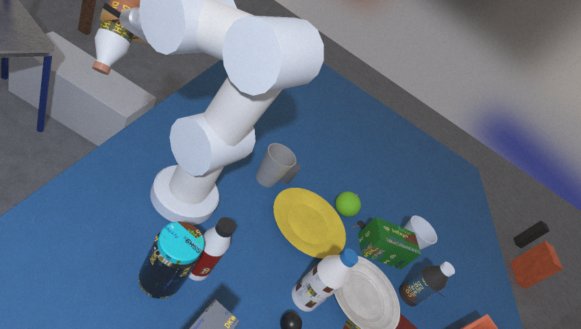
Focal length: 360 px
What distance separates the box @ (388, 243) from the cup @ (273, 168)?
around 32.9 centimetres
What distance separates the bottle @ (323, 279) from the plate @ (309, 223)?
around 24.0 centimetres
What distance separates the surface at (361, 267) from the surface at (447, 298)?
around 28.8 centimetres
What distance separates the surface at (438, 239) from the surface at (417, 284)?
around 33.7 centimetres
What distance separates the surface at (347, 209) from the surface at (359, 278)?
around 17.6 centimetres
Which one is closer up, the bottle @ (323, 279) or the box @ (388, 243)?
the bottle
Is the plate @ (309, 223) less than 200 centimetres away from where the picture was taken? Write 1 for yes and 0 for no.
1
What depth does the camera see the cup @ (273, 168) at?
around 85.2 centimetres
